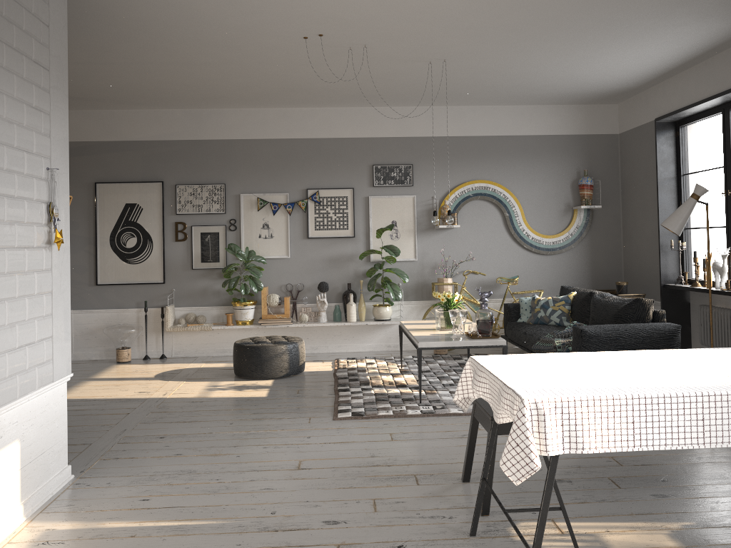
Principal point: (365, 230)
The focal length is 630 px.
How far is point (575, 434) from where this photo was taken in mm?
2045

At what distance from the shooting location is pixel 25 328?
3.08m

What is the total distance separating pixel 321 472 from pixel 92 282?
5042 mm

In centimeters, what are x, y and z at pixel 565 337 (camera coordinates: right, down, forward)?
(178, 94, 560)

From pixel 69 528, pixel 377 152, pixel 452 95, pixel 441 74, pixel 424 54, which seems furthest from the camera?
pixel 377 152

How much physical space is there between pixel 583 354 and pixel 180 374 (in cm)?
477

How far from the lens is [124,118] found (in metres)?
7.64

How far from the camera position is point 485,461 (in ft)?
9.15

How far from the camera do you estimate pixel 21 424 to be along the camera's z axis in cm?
307

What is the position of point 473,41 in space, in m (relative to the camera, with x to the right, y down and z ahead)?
(0.92, -1.60, 5.35)

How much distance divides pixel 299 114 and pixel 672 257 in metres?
4.59

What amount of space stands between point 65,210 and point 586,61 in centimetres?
475

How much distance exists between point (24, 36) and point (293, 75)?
3356 mm

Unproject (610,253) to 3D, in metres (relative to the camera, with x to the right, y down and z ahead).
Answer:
(3.07, 0.29, 7.90)

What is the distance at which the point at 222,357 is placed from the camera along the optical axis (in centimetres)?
752

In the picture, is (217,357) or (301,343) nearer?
(301,343)

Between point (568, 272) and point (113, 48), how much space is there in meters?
5.69

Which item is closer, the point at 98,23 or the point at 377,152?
the point at 98,23

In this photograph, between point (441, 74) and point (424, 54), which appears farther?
point (441, 74)

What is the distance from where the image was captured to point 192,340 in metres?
7.62

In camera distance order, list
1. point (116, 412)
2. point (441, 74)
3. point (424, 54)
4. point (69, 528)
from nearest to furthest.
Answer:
point (69, 528)
point (116, 412)
point (424, 54)
point (441, 74)

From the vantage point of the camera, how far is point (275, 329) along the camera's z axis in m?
7.67

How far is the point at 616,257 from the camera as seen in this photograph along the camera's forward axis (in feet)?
25.9
